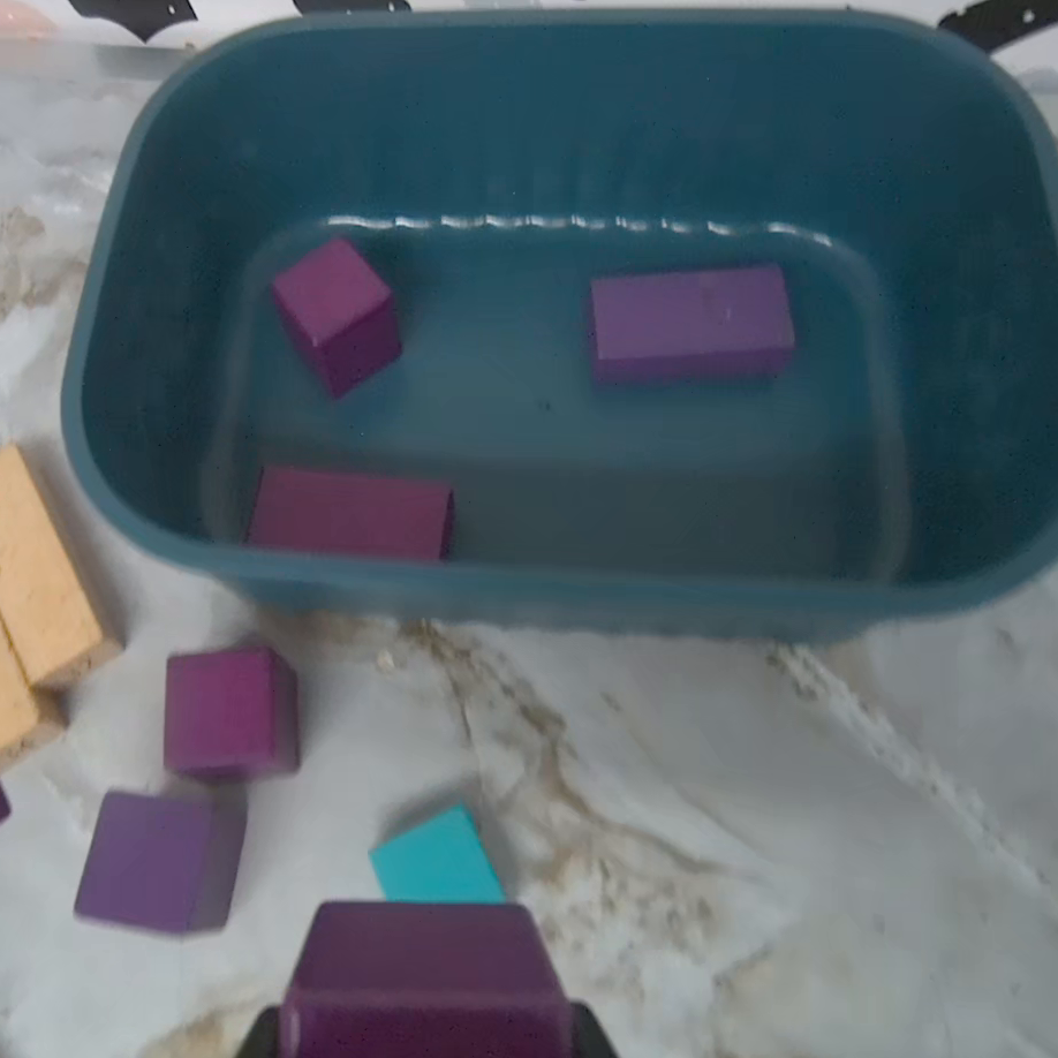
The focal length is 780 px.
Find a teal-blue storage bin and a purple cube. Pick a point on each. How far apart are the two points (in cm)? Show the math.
Teal-blue storage bin: pixel (522, 155), depth ≈ 25.4 cm
Purple cube: pixel (330, 294), depth ≈ 23.9 cm
Offset across the image ≈ 7.8 cm
Depth offset = 25.4 − 23.9 = 1.5 cm
Straight-line distance = √(offset across the image² + depth offset²) = √(7.8² + 1.5²) = 7.9 cm
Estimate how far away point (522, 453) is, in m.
0.249
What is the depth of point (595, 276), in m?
0.268
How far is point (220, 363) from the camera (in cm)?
26.1
